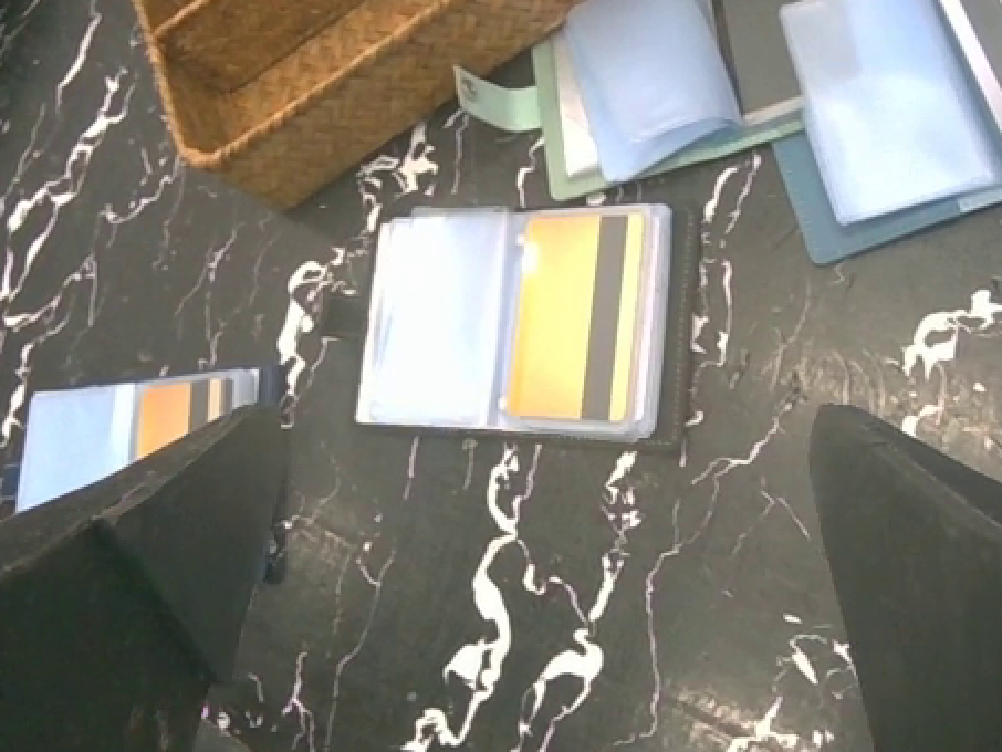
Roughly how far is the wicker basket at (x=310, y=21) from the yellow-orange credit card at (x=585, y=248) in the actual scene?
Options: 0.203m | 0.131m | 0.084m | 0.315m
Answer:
0.203m
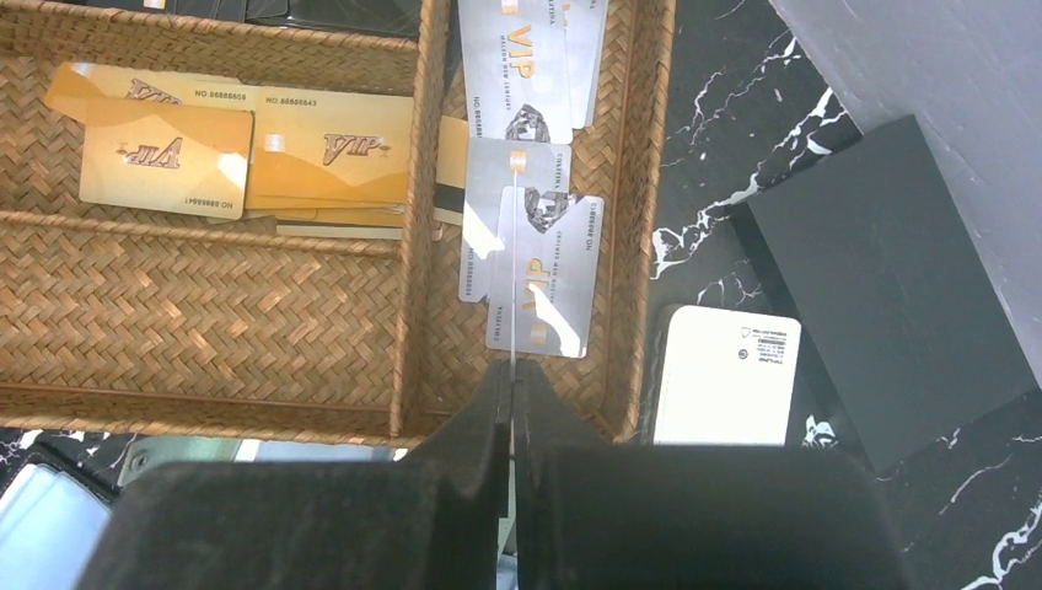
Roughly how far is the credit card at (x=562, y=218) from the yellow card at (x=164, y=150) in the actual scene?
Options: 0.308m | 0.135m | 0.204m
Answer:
0.204m
